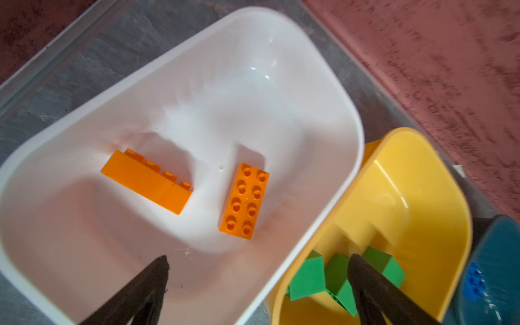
Seen through the back of a slide of this image, which side holds the yellow tub at (401, 211), right or left?

left

If the orange lego at (134, 172) were pushed directly away from the centre of the photo, which way would it move in the image, right or left?

left

Would moving the gripper leftward in the image take it from the orange lego at (134, 172) toward the chunky green lego at (307, 282)?

no

